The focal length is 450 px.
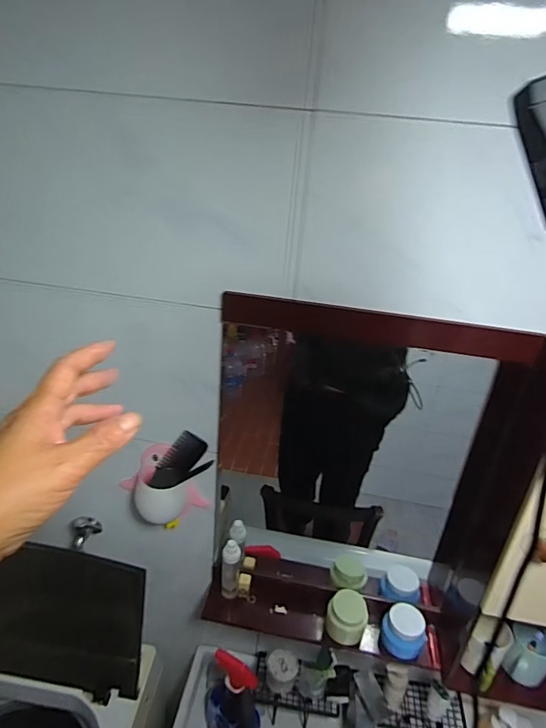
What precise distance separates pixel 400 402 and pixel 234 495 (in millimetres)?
1371

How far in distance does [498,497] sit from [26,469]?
897 millimetres

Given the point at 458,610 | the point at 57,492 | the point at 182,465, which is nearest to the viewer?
the point at 57,492

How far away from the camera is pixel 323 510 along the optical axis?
183.1 centimetres

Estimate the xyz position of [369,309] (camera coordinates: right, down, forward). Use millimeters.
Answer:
(160, -90, 747)

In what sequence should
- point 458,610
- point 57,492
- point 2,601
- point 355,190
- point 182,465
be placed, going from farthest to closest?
point 2,601 > point 458,610 > point 182,465 > point 355,190 > point 57,492

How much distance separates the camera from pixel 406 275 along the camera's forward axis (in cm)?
72.9

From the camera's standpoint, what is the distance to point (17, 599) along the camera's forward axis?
1205 millimetres

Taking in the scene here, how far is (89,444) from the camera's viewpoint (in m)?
0.27

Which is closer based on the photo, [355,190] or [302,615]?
[355,190]

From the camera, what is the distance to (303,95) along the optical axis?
60.4cm

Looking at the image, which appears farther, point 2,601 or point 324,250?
point 2,601

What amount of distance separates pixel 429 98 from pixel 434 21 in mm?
82

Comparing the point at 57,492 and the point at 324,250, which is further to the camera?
the point at 324,250

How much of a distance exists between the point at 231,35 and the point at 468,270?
46.6 centimetres

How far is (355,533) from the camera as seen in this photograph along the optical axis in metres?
1.68

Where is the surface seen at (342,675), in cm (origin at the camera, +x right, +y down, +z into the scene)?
(16.6, 74.9, 108.4)

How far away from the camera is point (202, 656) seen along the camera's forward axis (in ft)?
3.89

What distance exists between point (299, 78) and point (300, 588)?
98.8 centimetres

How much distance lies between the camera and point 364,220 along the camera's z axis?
695 mm

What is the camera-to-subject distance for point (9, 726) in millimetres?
1358

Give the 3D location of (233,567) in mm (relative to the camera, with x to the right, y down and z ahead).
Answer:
(-89, 457, 1013)

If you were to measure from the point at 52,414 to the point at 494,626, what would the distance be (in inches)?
36.50
